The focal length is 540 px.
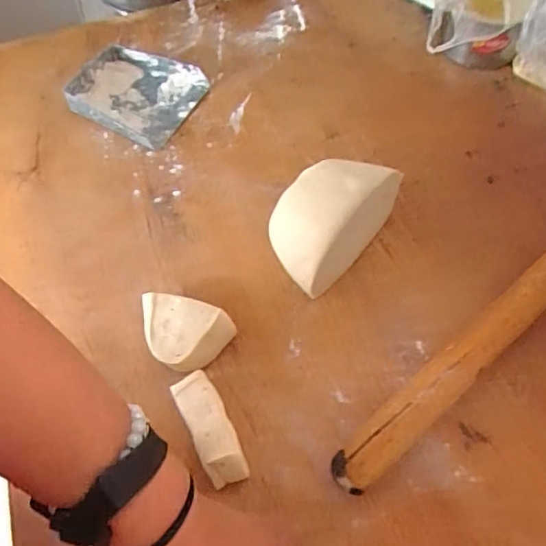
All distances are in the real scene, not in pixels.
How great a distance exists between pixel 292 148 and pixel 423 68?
0.239 meters

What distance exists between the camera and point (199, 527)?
1.088ft

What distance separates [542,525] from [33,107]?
78.6 centimetres

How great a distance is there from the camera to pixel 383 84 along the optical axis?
0.732 meters

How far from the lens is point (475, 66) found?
740 millimetres

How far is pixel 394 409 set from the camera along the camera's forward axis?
458mm

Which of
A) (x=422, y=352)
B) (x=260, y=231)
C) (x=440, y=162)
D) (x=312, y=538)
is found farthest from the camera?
(x=440, y=162)

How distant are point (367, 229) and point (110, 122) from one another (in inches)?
14.83

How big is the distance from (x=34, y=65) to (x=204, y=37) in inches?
9.78

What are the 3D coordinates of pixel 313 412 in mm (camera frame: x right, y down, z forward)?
(37, 128, 498)

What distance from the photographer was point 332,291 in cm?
56.5

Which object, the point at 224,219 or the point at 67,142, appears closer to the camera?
the point at 224,219

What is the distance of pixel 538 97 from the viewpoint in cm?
71.5

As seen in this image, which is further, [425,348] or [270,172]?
[270,172]

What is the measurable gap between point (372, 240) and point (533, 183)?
0.687ft

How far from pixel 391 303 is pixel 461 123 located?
0.953 ft

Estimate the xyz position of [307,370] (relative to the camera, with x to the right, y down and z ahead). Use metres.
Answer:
(0.034, 0.094, 0.525)

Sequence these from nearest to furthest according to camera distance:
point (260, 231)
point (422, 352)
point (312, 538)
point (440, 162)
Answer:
1. point (312, 538)
2. point (422, 352)
3. point (260, 231)
4. point (440, 162)

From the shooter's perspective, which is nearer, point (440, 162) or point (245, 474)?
point (245, 474)

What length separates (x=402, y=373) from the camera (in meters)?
0.516

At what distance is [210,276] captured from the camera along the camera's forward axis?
58.7 centimetres

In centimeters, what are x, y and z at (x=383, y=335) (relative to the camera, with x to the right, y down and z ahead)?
(11.0, 6.2, 54.0)

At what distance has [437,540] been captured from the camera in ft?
1.443
